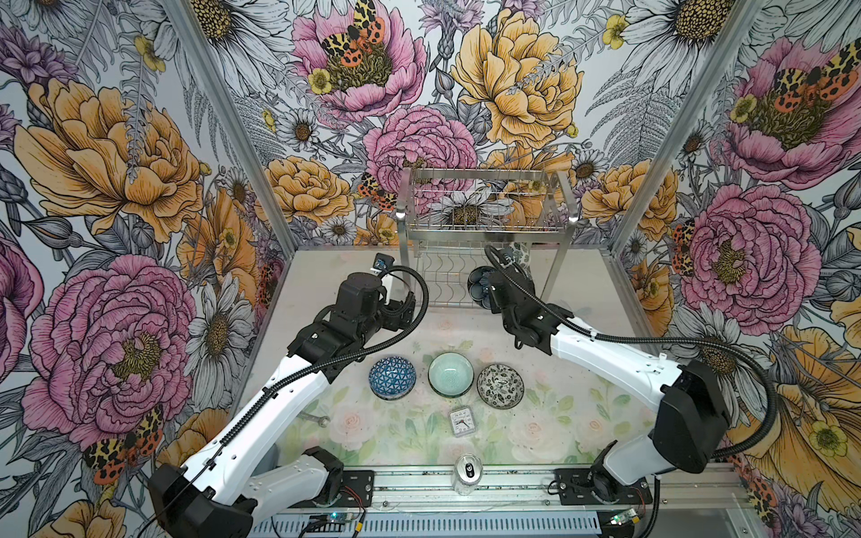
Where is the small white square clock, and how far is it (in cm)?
(463, 422), 82.6 cm
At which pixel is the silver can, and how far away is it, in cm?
(468, 468), 65.5 cm
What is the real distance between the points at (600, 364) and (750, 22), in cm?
83.0
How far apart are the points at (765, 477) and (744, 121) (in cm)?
76.9
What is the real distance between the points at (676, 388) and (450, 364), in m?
0.540
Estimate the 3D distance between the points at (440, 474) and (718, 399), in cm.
57.2
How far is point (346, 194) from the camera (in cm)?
109.2
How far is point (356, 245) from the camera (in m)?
1.264
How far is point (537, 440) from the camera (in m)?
0.825
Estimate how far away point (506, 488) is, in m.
0.773
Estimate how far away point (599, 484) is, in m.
0.672
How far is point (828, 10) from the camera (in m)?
0.593
